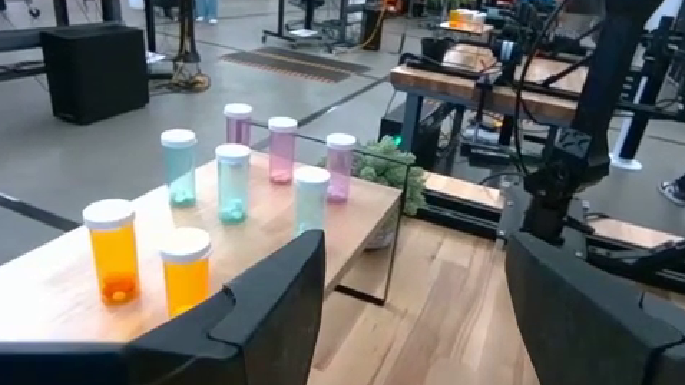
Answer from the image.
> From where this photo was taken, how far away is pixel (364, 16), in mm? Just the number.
5701
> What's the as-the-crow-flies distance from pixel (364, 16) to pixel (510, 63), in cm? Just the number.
460.5
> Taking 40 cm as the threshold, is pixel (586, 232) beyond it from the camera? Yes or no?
Yes
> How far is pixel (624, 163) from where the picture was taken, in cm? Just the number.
320.2
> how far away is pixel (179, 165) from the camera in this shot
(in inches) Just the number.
15.8
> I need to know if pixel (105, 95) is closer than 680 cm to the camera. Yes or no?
Yes
